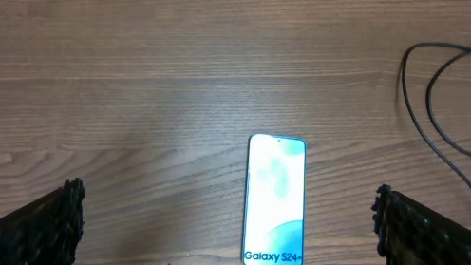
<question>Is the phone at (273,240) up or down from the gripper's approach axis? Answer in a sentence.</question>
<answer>To aim directly at the phone at (273,240), the end effector must shift, in its own frame, down.</answer>
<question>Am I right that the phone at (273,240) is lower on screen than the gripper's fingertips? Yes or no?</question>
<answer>Yes.</answer>
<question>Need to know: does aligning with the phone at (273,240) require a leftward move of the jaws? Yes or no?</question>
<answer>no</answer>
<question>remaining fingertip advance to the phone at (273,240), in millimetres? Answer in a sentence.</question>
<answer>The along-axis distance from the fingertips to the phone at (273,240) works out to 187 millimetres.</answer>
